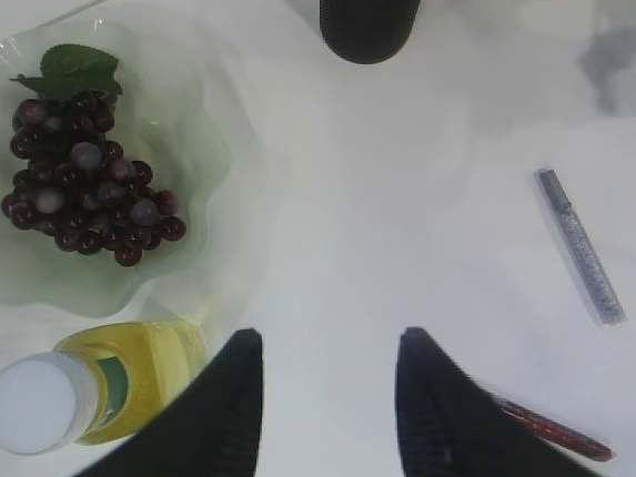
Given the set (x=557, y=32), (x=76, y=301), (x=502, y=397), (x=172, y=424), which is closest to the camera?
(x=172, y=424)

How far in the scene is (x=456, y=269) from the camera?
43.9 cm

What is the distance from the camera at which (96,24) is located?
412 millimetres

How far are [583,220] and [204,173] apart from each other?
305 millimetres

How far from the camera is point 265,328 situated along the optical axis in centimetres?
43.2

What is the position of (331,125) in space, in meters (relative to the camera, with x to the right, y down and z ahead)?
(0.011, -0.095, 0.457)

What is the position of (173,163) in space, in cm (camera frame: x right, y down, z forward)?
(-11.8, -6.2, 44.8)

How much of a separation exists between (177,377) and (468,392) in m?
0.27

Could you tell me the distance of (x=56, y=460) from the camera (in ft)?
1.37

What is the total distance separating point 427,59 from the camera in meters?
0.47

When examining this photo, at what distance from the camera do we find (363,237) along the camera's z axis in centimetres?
44.3

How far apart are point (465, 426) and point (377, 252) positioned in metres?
0.36

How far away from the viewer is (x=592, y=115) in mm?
458

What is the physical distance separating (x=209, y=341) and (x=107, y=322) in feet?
0.27

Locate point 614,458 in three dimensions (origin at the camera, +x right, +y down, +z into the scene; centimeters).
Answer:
(22.3, 16.6, 41.9)

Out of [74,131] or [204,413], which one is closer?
[204,413]

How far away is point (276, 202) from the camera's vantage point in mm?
448

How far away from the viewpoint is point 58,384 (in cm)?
22.7

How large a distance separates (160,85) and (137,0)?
0.334ft

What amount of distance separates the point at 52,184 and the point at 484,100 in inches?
13.43

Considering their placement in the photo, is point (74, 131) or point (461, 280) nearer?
point (74, 131)

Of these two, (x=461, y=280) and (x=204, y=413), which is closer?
(x=204, y=413)

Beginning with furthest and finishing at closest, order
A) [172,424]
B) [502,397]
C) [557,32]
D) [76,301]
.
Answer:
1. [557,32]
2. [502,397]
3. [76,301]
4. [172,424]
